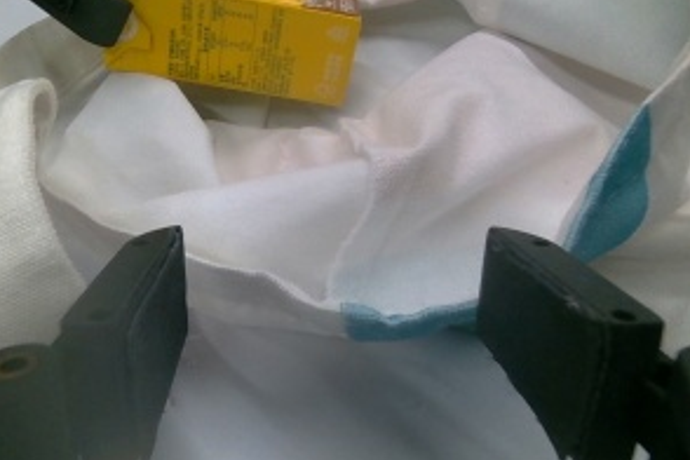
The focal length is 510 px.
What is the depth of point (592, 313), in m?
0.070
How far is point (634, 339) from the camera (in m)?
0.066
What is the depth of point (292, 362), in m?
0.167
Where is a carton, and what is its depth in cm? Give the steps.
Pixel: (245, 22)
Edge pixels: (129, 3), (356, 41)
Size in the image = √((356 − 129)² + (41 − 3)²) = 230 px
Actual size ≈ 9.3 cm
Depth = focal length × actual size / size in the image = 510 × 9.3 / 230 = 20.6 cm
